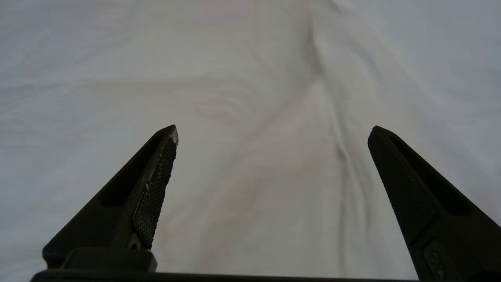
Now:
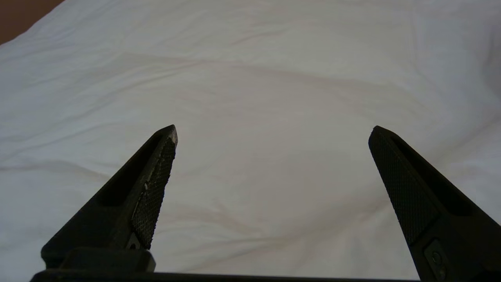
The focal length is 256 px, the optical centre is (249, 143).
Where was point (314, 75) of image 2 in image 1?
[146, 87]
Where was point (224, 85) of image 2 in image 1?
[55, 117]
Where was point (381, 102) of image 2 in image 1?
[207, 101]
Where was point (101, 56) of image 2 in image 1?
out of view
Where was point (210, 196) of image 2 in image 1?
[39, 240]
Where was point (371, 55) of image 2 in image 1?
[200, 55]
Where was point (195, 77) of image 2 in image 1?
[22, 115]
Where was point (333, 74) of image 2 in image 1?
[164, 82]
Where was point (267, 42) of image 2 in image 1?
[100, 61]
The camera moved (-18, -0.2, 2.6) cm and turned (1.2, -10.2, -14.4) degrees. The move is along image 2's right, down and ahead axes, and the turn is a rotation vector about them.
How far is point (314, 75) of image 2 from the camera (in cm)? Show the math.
Match in image 1: (146, 87)
Lens distortion: small
Corrected for the turn = (146, 87) rotated by (-1.2, 10.2, 14.4) degrees = (211, 78)
Disparity in x = 211 − 314 = -103 px
Pixels from centre = 211 − 249 = -38 px
Depth = (focal length × move right − pixels from centre × move ahead) / disparity = (256 × (-18) − (-38) × 2.6) / (-103) = (-4608 − (-98.8)) / (-103) = -4509.2 / (-103) = 43.8 cm
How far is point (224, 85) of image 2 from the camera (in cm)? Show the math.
Match in image 1: (55, 117)
Lens distortion: small
Corrected for the turn = (55, 117) rotated by (-1.2, 10.2, 14.4) degrees = (129, 88)
Disparity in x = 129 − 224 = -95 px
Pixels from centre = 129 − 249 = -120 px
Depth = (focal length × move right − pixels from centre × move ahead) / disparity = (256 × (-18) − (-120) × 2.6) / (-95) = (-4608 − (-312)) / (-95) = -4296 / (-95) = 45.2 cm
